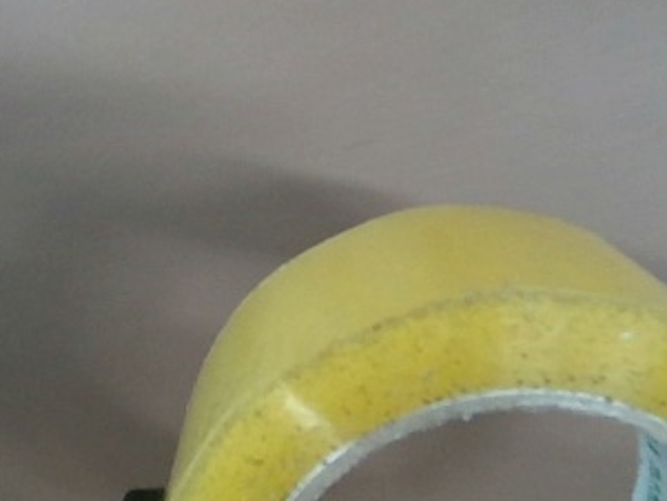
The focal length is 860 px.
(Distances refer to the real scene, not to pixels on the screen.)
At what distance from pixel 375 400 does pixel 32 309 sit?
0.668 ft

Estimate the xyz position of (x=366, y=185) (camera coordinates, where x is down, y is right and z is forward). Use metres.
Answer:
(-0.020, 0.010, 0.268)

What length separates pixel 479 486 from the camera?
0.281 metres

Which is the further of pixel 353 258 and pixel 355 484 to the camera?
pixel 355 484

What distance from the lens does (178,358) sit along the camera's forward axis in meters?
0.285

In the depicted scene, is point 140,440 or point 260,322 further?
point 140,440

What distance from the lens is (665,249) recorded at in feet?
0.865

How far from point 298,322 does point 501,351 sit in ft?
0.108

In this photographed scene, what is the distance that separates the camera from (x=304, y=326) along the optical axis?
0.428 feet

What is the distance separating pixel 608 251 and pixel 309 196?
0.440 feet

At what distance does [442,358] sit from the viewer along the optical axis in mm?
118

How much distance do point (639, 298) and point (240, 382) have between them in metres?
0.058

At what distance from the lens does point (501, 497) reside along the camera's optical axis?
281 mm

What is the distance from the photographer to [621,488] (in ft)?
0.903

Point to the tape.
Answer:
(535, 417)

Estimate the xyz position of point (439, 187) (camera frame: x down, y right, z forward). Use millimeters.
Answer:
(-20, 32, 266)

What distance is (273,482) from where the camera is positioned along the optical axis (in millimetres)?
122
